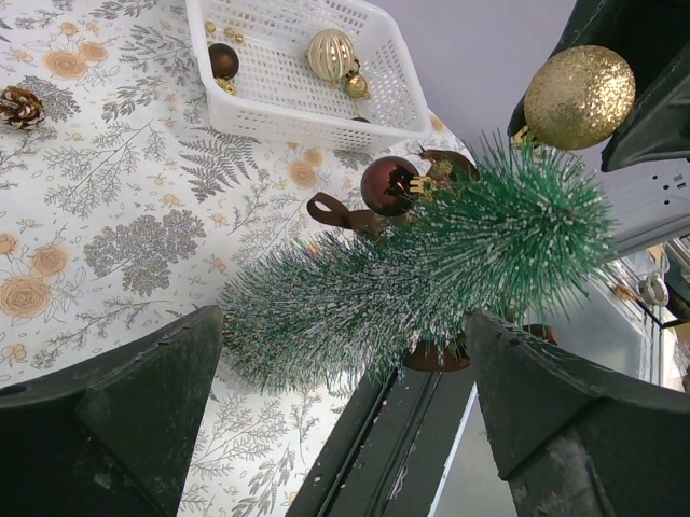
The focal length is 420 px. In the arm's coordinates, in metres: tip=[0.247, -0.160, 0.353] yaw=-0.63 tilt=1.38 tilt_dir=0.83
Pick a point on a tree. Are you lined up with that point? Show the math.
Tree: pixel (329, 307)
Going straight down, the gripper lands at: (173, 420)
Gap right in the image ≈ 0.059 m
Gap up in the image ≈ 0.059 m
Image right, in the arm's axes = (cos(yaw), sin(yaw)) = (cos(-0.63), sin(-0.63)) = (0.808, -0.589)
Image up, in the arm's axes = (-sin(yaw), cos(yaw)) = (0.589, 0.808)
Move = gap right × image right + gap up × image up = 0.059 × (0.808, -0.589) + 0.059 × (0.589, 0.808) = (0.082, 0.013) m
Target = tip + move = (0.247, -0.160) + (0.082, 0.013) = (0.329, -0.147) m
Distance to move = √(0.082² + 0.013²) = 0.083 m
Lined up (within 0.02 m)? 0.083 ≥ 0.02, so no
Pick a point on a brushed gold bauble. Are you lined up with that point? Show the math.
Brushed gold bauble: pixel (580, 96)
Going straight down, the gripper lands at: (173, 420)
Gap right in the image ≈ 0.055 m
Gap up in the image ≈ 0.070 m
Image right, in the arm's axes = (cos(yaw), sin(yaw)) = (cos(-0.63), sin(-0.63)) = (0.808, -0.589)
Image up, in the arm's axes = (-sin(yaw), cos(yaw)) = (0.589, 0.808)
Move = gap right × image right + gap up × image up = 0.055 × (0.808, -0.589) + 0.070 × (0.589, 0.808) = (0.086, 0.024) m
Target = tip + move = (0.247, -0.160) + (0.086, 0.024) = (0.333, -0.136) m
Distance to move = √(0.086² + 0.024²) = 0.089 m
Lined up (within 0.02 m)? 0.089 ≥ 0.02, so no
